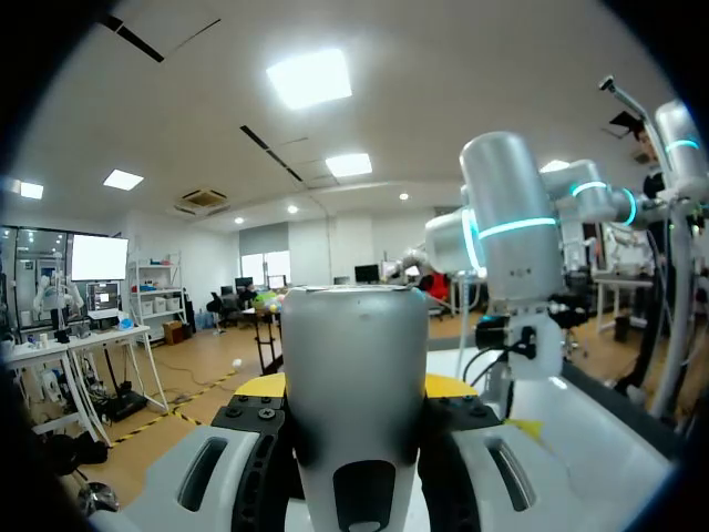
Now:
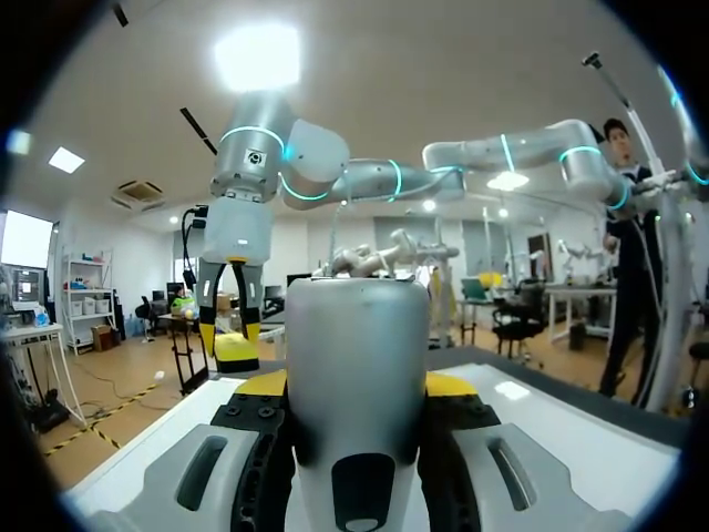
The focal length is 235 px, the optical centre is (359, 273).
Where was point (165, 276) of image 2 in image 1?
[233, 272]
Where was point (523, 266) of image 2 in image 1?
[576, 253]
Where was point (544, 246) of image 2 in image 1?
[596, 233]
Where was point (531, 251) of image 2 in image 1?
[585, 237]
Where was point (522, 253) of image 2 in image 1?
[575, 240]
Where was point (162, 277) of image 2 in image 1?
[230, 273]
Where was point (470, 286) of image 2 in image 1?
hidden
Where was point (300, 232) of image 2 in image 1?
[365, 224]
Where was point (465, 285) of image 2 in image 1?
hidden
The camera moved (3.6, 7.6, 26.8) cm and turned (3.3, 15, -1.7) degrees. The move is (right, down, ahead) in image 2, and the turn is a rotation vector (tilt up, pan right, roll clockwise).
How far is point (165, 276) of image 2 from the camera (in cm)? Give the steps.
Match in image 1: (233, 272)
Lens distortion: too large to triangulate
Depth ≈ 403.3 cm
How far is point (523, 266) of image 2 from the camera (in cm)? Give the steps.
Match in image 1: (576, 253)
Lens distortion: too large to triangulate
Depth ≈ 414.3 cm
